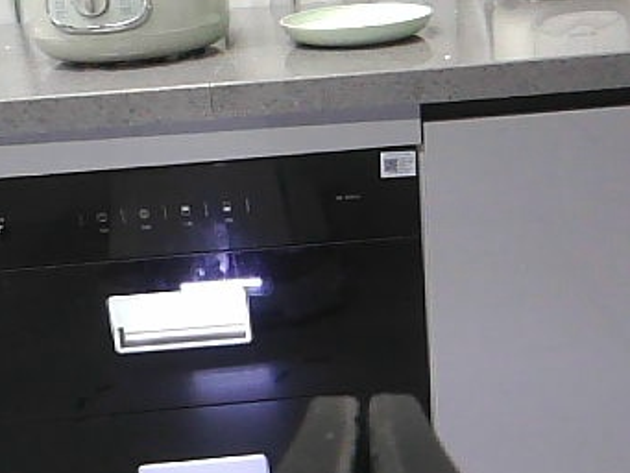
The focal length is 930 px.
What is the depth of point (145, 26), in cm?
107.5
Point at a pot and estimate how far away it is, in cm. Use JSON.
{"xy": [117, 4], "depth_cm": 105.7}
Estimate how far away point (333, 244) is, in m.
1.078
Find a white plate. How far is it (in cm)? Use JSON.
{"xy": [392, 24], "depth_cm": 111.0}
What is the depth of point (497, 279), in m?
1.098
